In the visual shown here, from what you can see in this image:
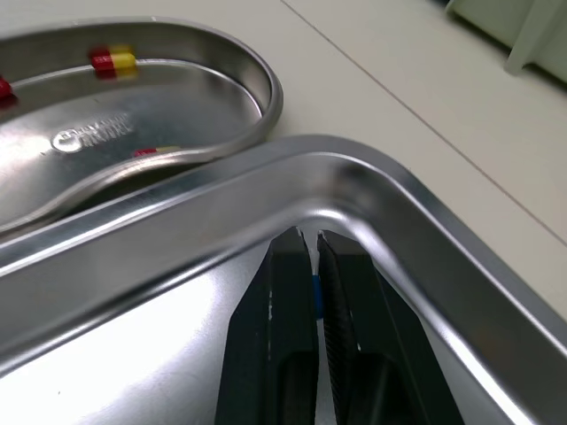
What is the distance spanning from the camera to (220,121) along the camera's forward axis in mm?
188

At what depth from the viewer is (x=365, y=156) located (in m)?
0.147

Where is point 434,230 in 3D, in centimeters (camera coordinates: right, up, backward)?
(5.7, -0.6, -13.0)

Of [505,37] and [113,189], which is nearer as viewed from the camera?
[113,189]

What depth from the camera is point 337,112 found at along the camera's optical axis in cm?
20.5

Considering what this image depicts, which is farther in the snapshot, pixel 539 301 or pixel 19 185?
pixel 19 185

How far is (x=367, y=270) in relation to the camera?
7.5cm

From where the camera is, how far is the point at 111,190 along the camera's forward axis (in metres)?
0.127

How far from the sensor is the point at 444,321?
0.130 meters

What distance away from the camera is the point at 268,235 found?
0.480ft

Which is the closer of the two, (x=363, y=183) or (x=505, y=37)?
(x=363, y=183)

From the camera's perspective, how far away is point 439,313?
13.2 centimetres

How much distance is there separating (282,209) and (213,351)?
0.064 metres

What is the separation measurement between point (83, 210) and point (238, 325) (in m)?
0.087

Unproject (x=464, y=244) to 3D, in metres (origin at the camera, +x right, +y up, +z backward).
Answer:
(0.065, -0.011, -0.123)

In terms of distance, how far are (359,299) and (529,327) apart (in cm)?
7.7

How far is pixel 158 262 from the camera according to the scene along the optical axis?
0.125m

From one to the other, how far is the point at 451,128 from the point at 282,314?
200 mm

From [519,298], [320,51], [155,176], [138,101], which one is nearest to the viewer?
[519,298]

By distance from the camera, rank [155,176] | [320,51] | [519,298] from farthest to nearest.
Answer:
[320,51], [155,176], [519,298]

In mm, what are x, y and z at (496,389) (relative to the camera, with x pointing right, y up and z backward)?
(72, -59, -116)

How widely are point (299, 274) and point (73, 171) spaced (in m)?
0.132

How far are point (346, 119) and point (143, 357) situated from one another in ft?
0.523
